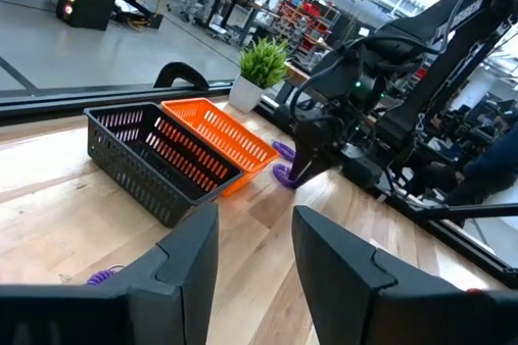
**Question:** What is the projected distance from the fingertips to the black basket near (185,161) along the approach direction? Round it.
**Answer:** Measured along the approach axis, the fingertips are short of the black basket near (185,161) by 0.30 m.

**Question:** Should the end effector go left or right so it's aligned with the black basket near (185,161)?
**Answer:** The lateral correction needed for the black basket near (185,161) is to the left.

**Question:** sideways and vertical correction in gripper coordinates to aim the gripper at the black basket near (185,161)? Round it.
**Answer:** In gripper coordinates, pointing the fingers straight at the black basket near (185,161) calls for a shift of 0.07 m to the left and 0.08 m down.

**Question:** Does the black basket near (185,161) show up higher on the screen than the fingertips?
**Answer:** Yes.

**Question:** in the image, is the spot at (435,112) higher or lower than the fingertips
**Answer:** The spot at (435,112) is higher in the image.

